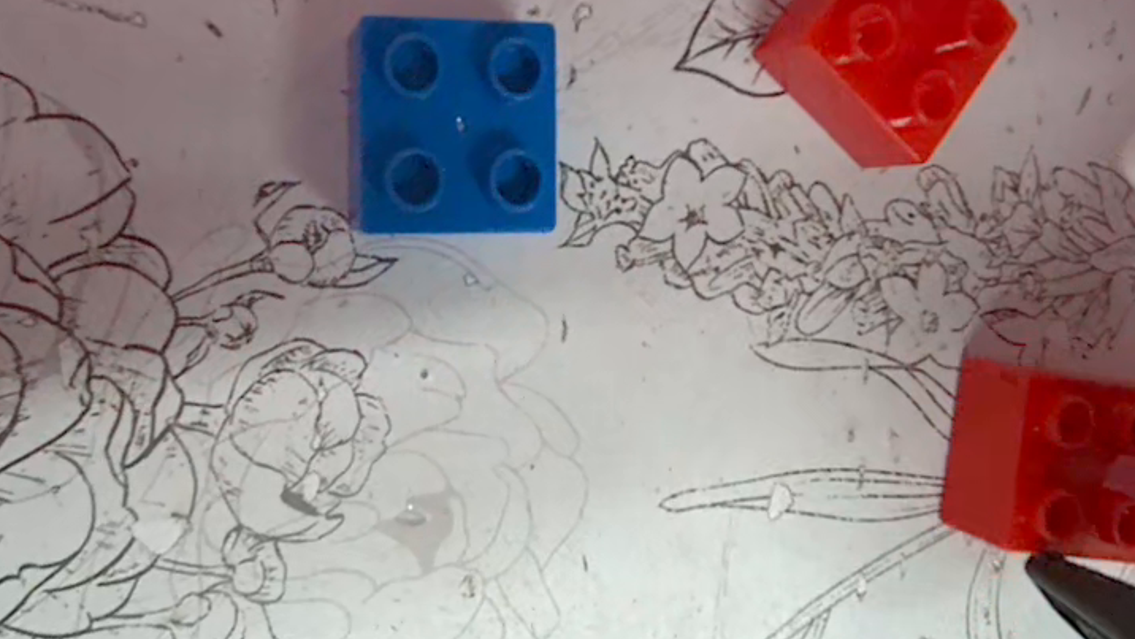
breadth of the small blue square brick at 460,83 (inches): 1.2
measured depth of the small red square brick at 893,30 (inches): 7.1
the small blue square brick at 460,83 distance from viewpoint (inches): 6.6
